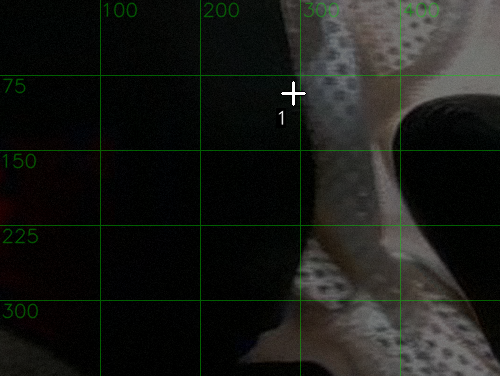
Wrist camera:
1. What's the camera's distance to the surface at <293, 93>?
Approx. 105 millimetres
